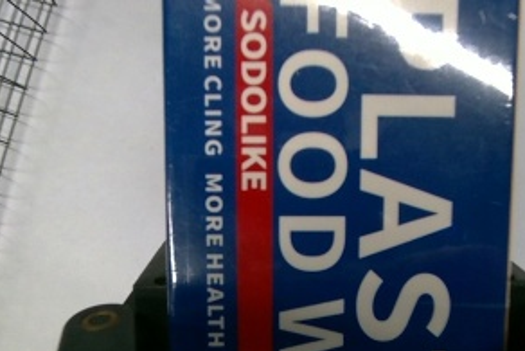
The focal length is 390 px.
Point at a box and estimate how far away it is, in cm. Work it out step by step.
Pixel: (335, 180)
Edges: (169, 216), (507, 216)
Span in pixels = 507 - 169 = 338 px
Physical span ≈ 4.6 cm
Depth = focal length * physical span / span in pixels = 390 * 4.6 / 338 = 5.3 cm
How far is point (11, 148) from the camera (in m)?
0.18
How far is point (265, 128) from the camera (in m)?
0.05
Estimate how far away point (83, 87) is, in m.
0.18
